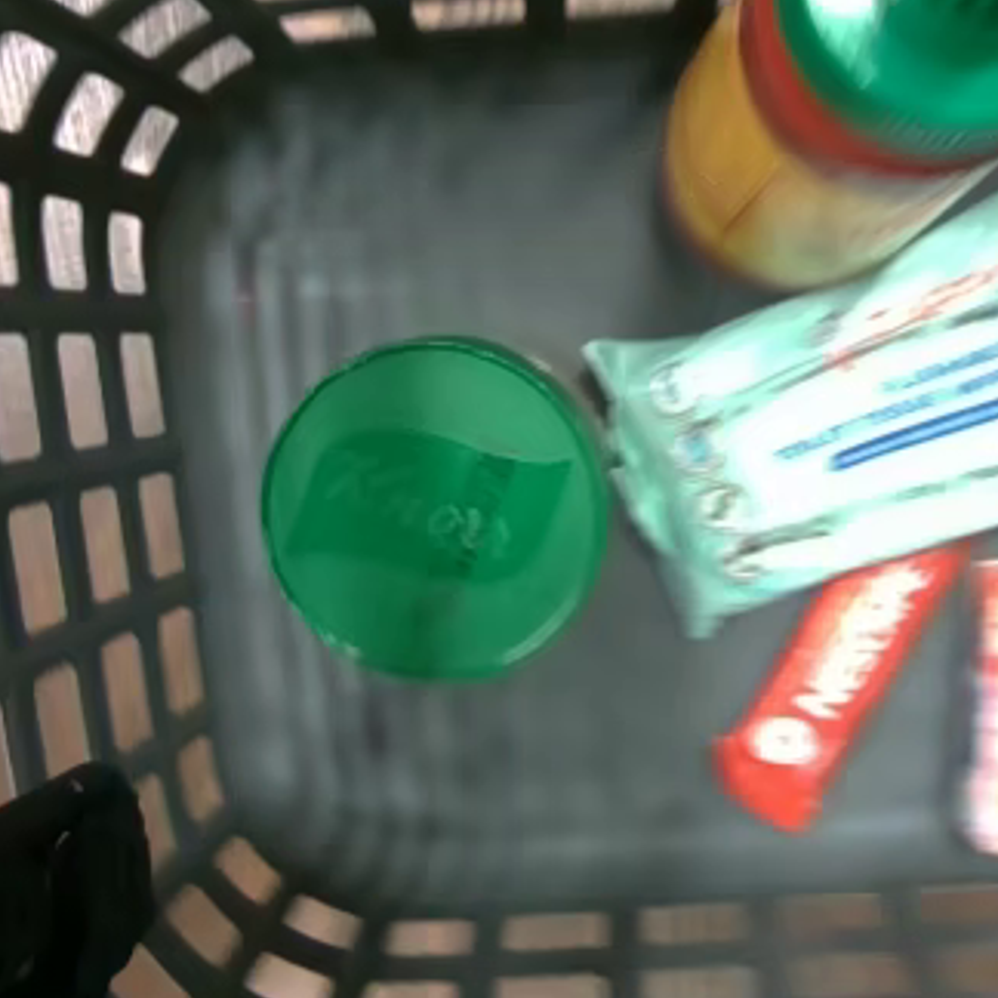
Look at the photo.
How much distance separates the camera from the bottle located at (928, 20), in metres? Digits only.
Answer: 0.106
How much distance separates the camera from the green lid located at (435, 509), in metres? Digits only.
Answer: 0.185
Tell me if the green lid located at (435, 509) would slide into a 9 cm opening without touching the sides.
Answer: Yes
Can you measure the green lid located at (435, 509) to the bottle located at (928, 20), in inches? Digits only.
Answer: 4.7
